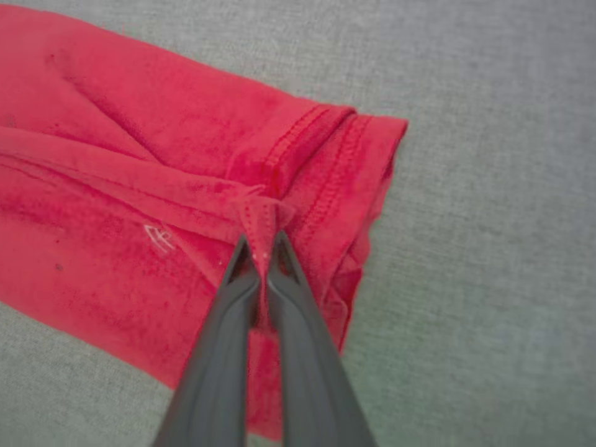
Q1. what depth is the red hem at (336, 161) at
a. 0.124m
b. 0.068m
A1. a

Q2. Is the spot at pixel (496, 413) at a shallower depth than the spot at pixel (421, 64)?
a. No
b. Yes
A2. b

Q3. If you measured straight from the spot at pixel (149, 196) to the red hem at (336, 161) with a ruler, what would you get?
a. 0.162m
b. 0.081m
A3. b

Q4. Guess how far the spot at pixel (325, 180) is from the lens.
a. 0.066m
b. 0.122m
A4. b

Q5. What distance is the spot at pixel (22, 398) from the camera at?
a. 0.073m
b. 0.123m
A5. b

